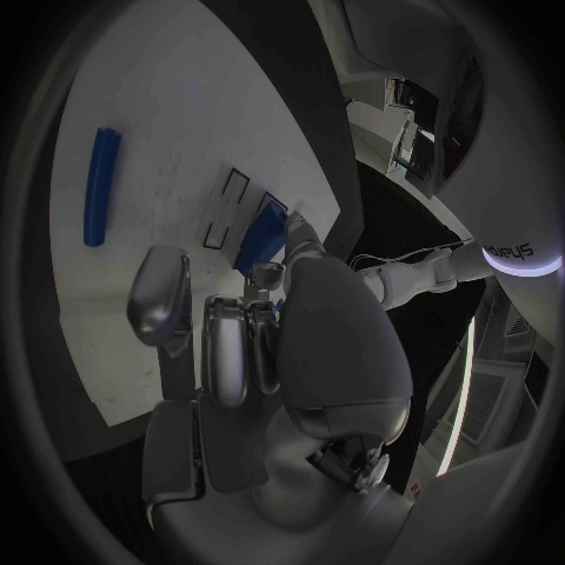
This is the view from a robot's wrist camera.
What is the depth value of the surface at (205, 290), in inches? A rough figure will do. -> 6 inches
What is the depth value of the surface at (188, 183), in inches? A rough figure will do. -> 4 inches
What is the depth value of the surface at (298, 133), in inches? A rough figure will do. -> 5 inches
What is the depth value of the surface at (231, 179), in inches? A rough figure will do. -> 4 inches
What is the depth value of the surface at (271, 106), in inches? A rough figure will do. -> 4 inches
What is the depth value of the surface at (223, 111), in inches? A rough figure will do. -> 3 inches
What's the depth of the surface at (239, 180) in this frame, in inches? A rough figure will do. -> 5 inches
